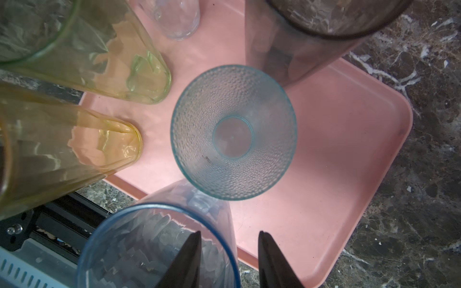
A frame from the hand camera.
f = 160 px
Input: Need the vertical delta between the gripper's pointing axis and the salmon-pink tray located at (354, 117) in end-effector coordinates.
Output: up: 0.027m
Input: What advance is still needed to bring the fingertips level with the salmon-pink tray?
Output: 0.143m
Input: what sideways move puts the gripper in line with the salmon-pink tray?
Output: right: 0.168m
